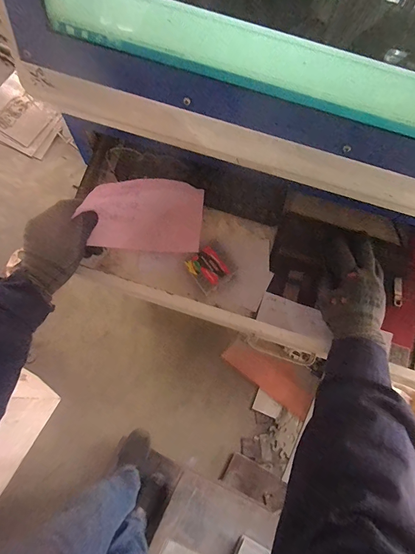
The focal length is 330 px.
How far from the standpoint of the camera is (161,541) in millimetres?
1133

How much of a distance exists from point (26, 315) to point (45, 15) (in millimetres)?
316

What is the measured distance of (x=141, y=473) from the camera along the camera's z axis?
49.41 inches

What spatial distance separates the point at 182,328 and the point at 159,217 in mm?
1040

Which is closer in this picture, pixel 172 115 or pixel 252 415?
pixel 172 115

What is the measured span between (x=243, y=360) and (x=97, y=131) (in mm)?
1184

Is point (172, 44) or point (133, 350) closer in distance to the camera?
point (172, 44)

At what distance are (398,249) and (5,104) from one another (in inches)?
84.18

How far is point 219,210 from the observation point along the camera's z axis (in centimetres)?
56.0

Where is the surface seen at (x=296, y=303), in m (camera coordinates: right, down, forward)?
(0.140, 0.042, 0.523)

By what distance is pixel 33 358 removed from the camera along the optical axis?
4.852 feet

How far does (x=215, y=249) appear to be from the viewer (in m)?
0.525

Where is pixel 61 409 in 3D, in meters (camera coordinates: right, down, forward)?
(-0.617, 0.561, 1.407)

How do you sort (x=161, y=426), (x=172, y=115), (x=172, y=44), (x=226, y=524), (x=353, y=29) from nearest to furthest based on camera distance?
(x=172, y=44), (x=172, y=115), (x=353, y=29), (x=226, y=524), (x=161, y=426)

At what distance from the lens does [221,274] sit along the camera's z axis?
1.700 feet

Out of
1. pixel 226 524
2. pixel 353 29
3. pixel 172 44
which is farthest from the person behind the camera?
pixel 226 524

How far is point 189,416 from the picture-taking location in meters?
1.444

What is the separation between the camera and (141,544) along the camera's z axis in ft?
3.627

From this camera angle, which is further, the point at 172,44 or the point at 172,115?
the point at 172,115

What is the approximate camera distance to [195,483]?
1.201 metres

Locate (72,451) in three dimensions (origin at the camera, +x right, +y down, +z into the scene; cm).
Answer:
(-55.5, 71.8, 136.6)

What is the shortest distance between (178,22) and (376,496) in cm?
47.2

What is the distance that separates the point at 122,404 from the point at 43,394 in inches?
20.76
